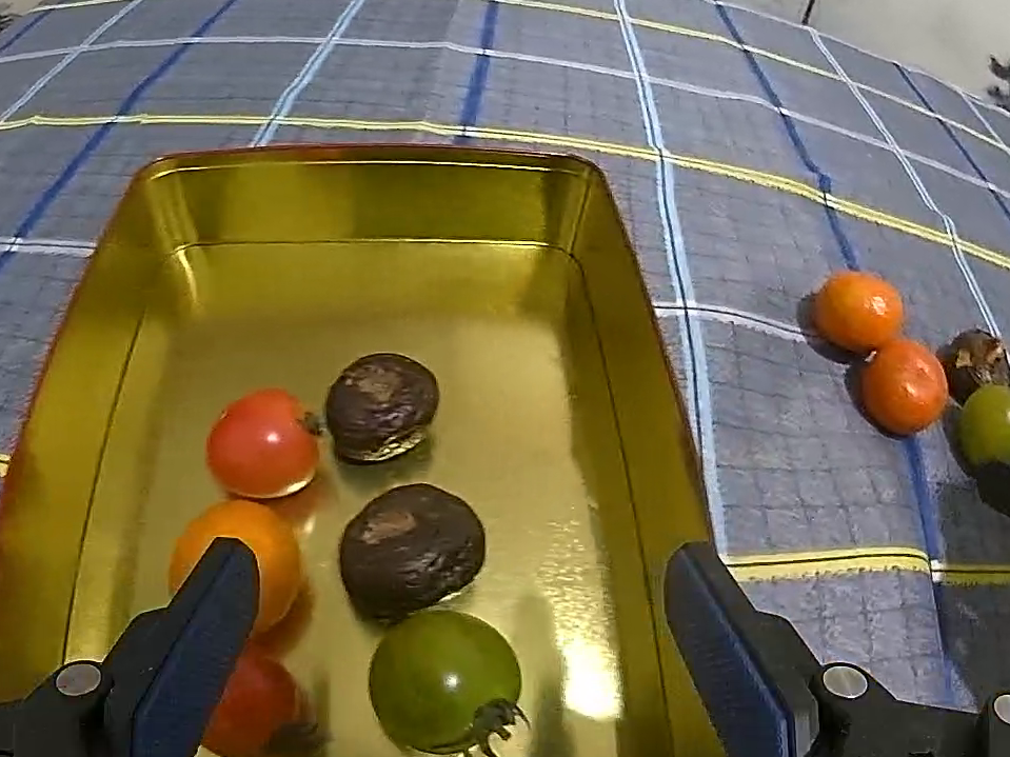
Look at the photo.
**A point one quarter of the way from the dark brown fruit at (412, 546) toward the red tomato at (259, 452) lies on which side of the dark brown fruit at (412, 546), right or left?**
left

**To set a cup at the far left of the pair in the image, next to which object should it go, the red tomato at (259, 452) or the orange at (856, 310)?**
the red tomato

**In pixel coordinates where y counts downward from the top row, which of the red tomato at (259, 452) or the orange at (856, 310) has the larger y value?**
the red tomato

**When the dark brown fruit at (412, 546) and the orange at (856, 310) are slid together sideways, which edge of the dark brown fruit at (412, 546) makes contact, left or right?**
right

